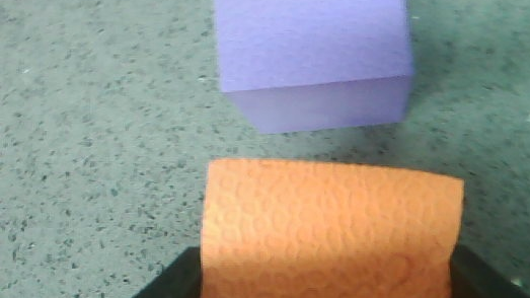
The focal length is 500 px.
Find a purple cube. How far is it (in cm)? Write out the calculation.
Location: (314, 34)
Opposite edges: (217, 40), (407, 25)
Span in the image = sqrt((407 - 217)^2 + (40 - 25)^2) = 191 px
Physical span: about 6.0 cm
Depth = focal length * physical span / span in the image = 500 * 6.0 / 191 = 15.7 cm
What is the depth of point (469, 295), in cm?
9.6
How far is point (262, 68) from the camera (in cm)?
15.6
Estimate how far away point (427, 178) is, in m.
0.11
